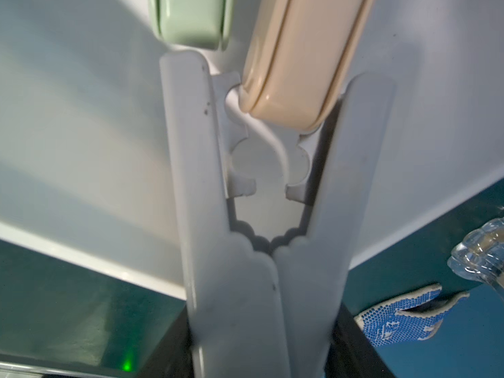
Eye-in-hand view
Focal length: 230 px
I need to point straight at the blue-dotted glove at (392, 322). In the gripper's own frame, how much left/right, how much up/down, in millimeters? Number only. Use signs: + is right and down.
[191, 212]

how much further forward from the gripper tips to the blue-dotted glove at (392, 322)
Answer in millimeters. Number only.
141

